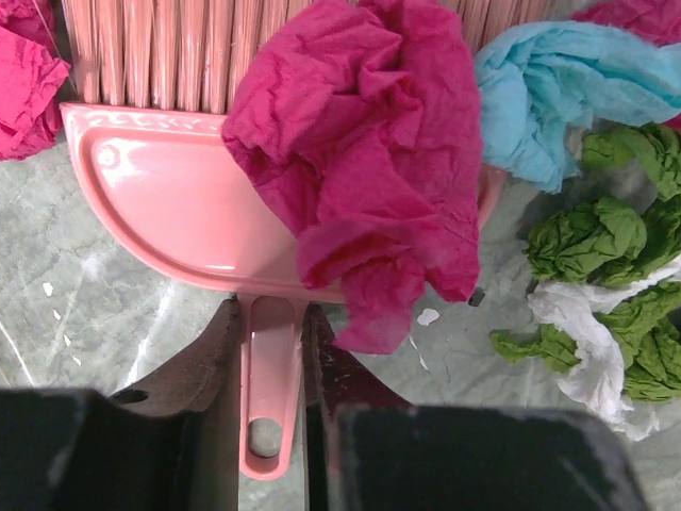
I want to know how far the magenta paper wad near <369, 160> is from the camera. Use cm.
9.3 centimeters

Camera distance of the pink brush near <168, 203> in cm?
12.8 centimeters

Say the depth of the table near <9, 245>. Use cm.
14.0 centimeters

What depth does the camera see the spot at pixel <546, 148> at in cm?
11.2 centimeters

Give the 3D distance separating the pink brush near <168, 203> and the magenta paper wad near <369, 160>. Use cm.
6.6 centimeters

